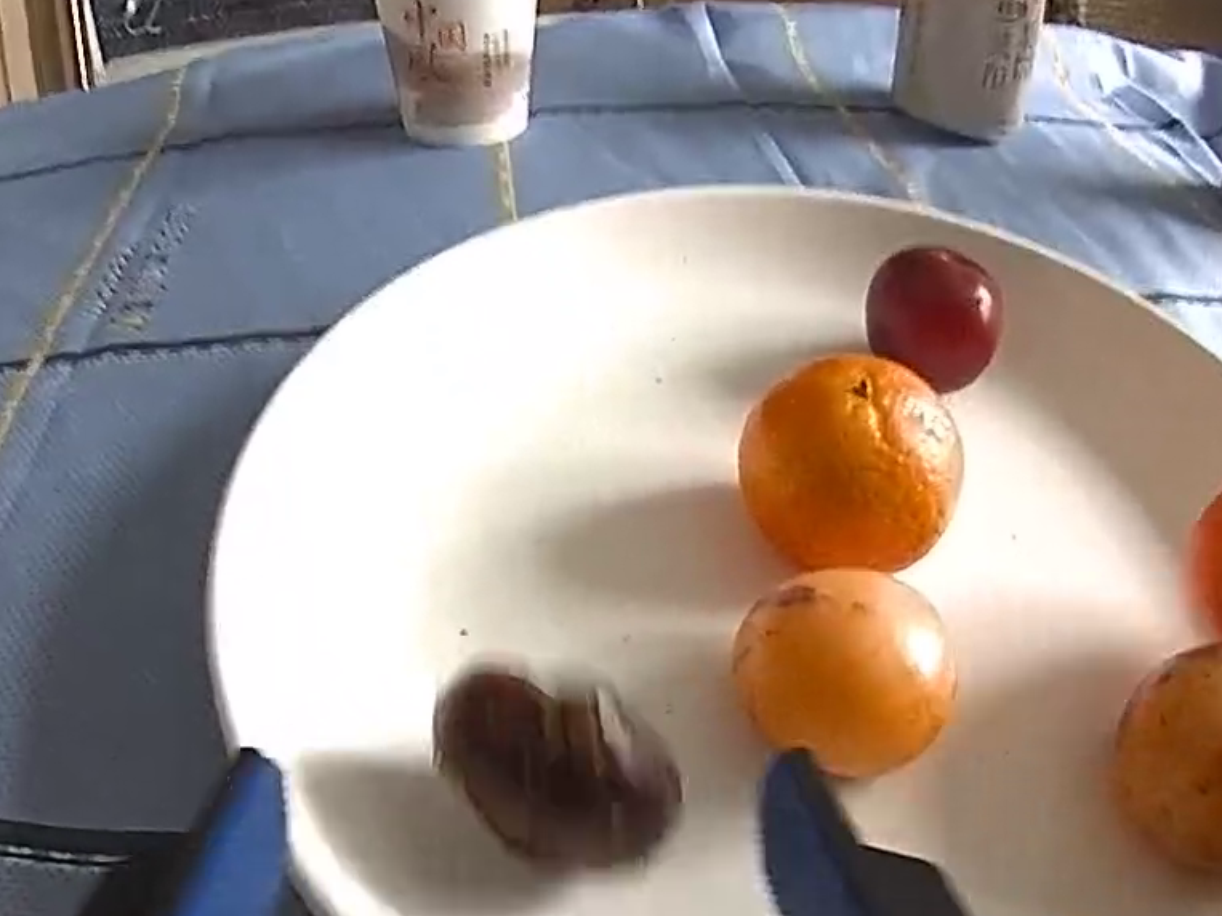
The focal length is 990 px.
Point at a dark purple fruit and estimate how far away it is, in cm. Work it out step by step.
Location: (556, 788)
Endpoints: (462, 670), (648, 856)
Span in pixels = √((648 - 462)² + (856 - 670)²) = 263 px
Real span ≈ 3.9 cm
Distance from the camera = focal length · real span / span in pixels = 990 · 3.9 / 263 = 14.7 cm
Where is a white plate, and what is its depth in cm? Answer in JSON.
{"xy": [537, 369], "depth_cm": 24.7}
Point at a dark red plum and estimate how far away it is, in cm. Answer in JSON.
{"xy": [932, 316], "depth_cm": 22.6}
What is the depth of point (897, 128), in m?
0.393
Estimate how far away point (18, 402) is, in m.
0.273
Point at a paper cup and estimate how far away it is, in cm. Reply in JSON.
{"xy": [457, 32], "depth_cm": 34.4}
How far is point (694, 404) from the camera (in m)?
0.247
